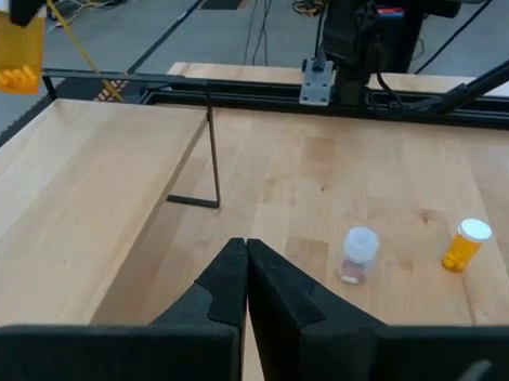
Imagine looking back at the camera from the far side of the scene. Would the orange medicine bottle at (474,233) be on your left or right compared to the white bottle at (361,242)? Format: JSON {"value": "left"}
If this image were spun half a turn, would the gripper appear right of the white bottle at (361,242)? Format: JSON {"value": "yes"}
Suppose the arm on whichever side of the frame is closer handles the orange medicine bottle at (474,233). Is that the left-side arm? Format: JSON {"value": "no"}
